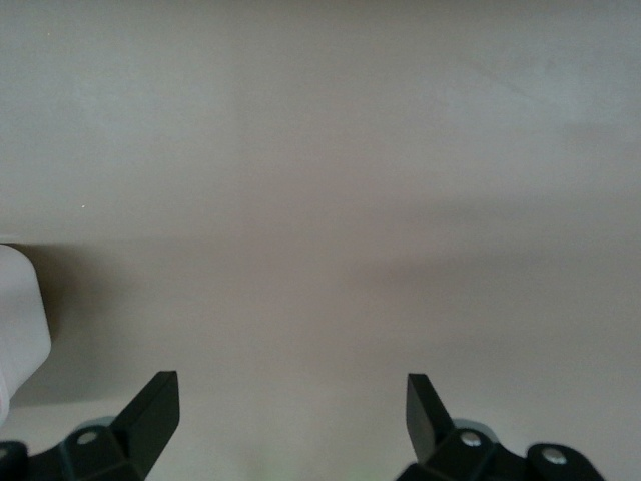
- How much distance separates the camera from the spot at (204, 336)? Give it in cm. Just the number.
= 59.8
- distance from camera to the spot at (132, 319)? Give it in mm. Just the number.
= 585
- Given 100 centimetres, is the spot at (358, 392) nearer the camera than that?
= yes
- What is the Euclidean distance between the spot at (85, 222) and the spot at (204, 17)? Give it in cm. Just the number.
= 32.4
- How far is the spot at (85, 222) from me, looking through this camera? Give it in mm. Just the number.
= 546
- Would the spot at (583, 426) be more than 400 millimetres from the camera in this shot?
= yes
